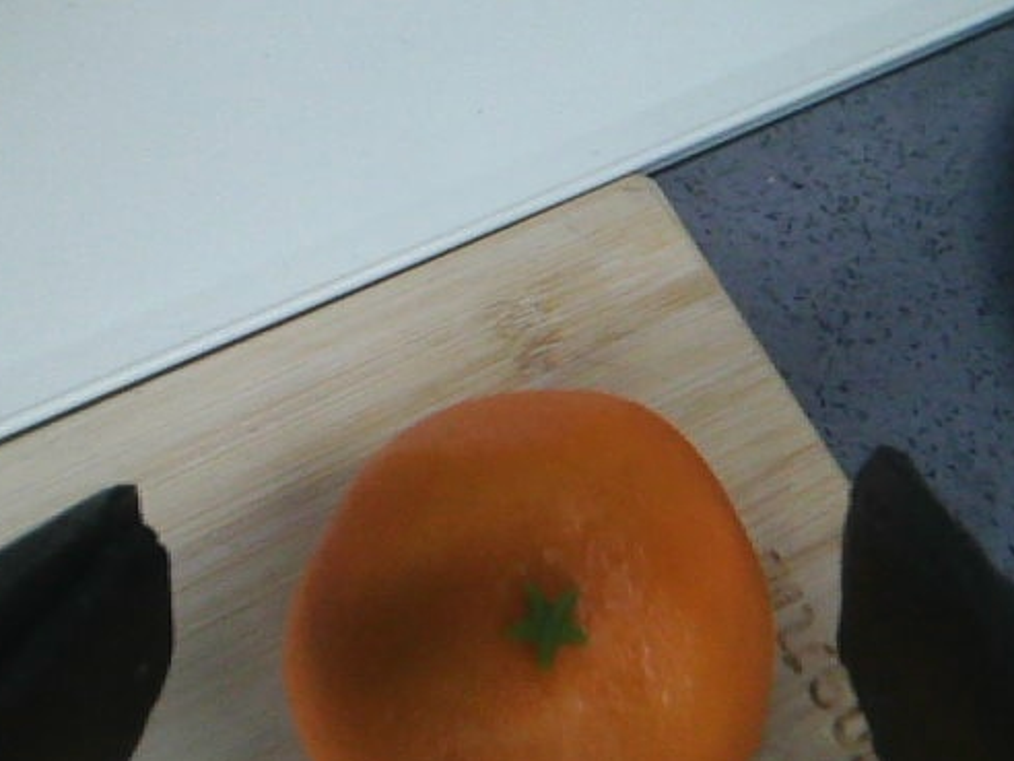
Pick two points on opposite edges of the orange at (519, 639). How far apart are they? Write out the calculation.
Actual size ≈ 7.0 cm
Edge pixels: (287, 639), (771, 639)
Size in the image = 771 - 287 = 484 px
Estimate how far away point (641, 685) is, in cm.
12.9
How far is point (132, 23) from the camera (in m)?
0.26
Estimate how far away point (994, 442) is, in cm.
22.1
